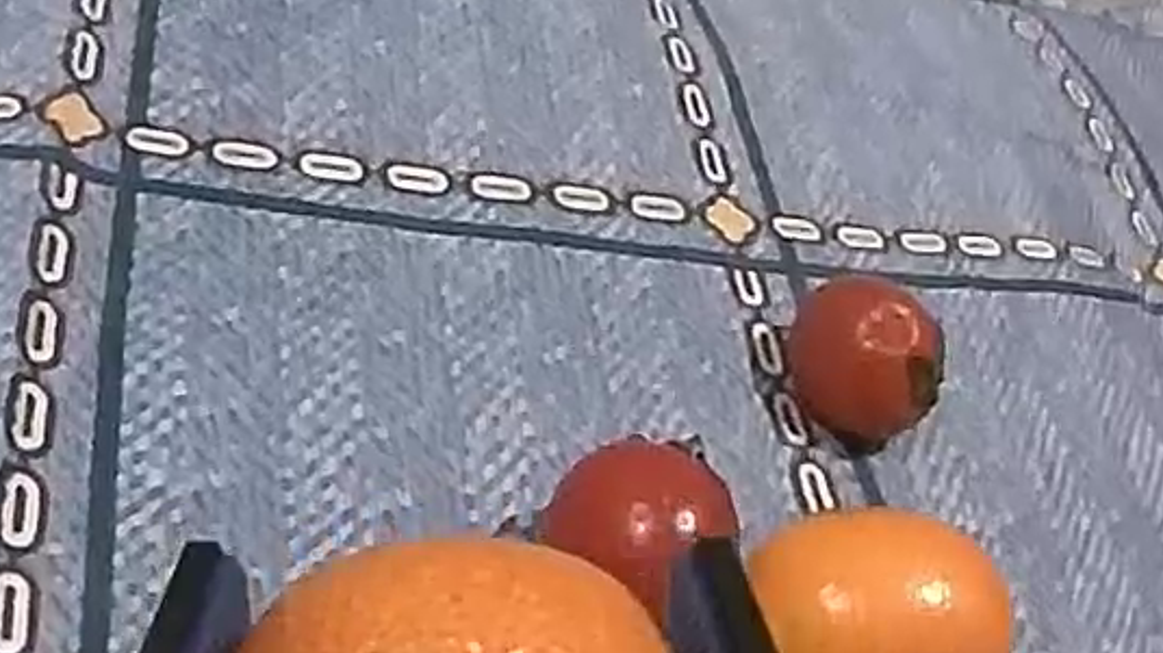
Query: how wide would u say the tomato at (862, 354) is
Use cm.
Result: 2.8 cm.
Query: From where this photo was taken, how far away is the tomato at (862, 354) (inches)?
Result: 8.6 in.
